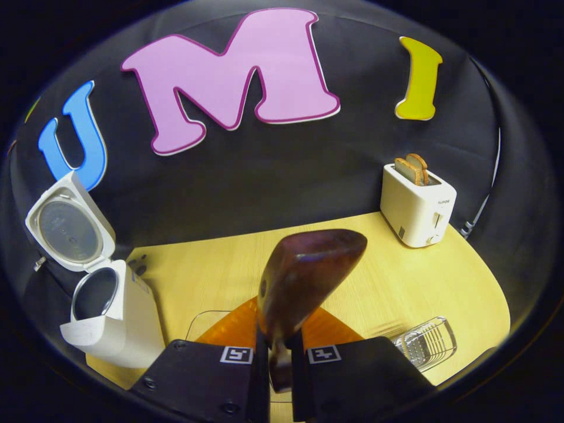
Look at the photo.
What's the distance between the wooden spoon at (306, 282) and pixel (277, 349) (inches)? 2.3 inches
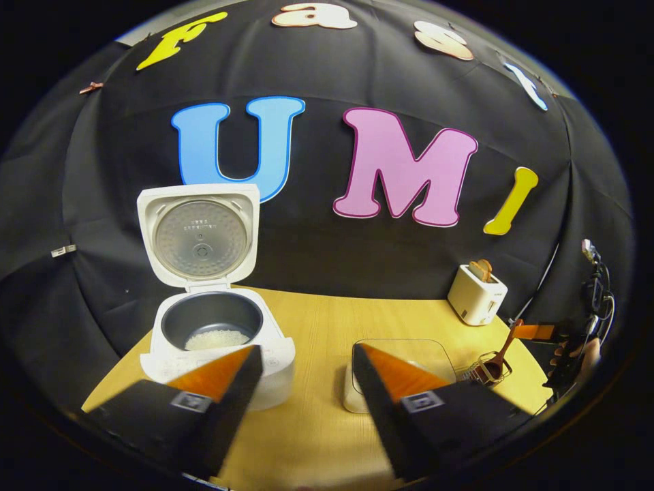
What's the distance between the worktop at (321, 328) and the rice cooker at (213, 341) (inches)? 11.5 inches
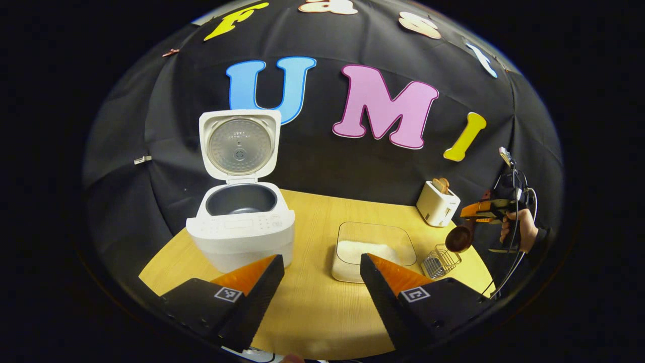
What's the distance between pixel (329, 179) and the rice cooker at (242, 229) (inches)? 18.7 inches
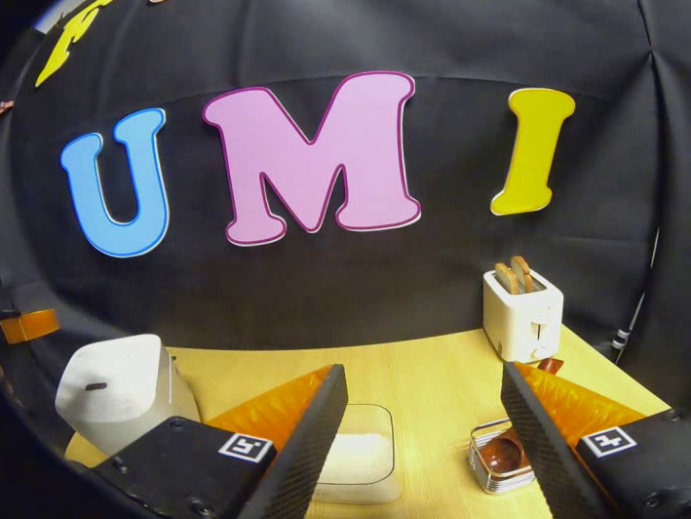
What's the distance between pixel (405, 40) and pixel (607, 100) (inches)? 18.9 inches
